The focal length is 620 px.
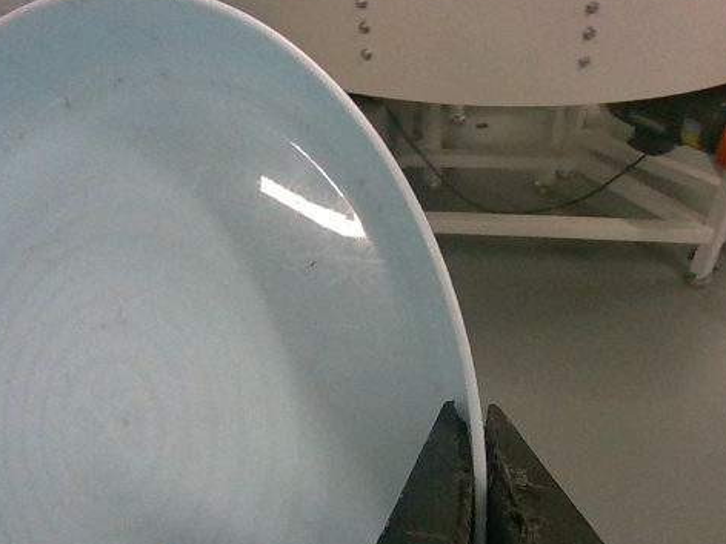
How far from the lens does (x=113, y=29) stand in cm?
13.1

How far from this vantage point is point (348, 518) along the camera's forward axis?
107 mm

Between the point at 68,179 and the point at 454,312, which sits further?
the point at 68,179

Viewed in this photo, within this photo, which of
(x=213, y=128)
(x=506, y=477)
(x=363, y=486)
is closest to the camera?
(x=506, y=477)

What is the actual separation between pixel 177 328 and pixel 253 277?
22 millimetres

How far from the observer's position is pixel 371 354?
0.354 feet

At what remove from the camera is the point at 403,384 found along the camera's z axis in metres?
0.103

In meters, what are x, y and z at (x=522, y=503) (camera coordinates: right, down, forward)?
(0.019, 0.028, 0.073)

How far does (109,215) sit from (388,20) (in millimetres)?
1000

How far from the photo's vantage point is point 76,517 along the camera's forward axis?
0.462 ft

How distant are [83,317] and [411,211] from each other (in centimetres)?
9.1

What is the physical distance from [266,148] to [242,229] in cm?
1.8

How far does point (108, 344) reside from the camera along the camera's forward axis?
142mm

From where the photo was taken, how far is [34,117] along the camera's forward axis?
14.8cm

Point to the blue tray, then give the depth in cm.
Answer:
(143, 366), 13.8 cm

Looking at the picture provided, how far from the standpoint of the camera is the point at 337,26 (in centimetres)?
109.7

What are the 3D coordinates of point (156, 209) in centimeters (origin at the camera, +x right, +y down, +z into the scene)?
(-4.5, -1.4, 13.9)

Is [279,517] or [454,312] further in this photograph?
[279,517]
